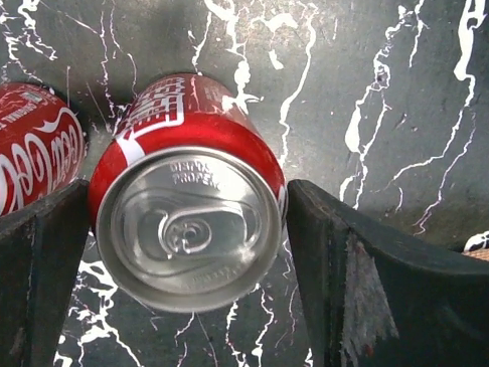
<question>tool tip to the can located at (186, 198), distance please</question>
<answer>I estimate 3.8 centimeters.</answer>
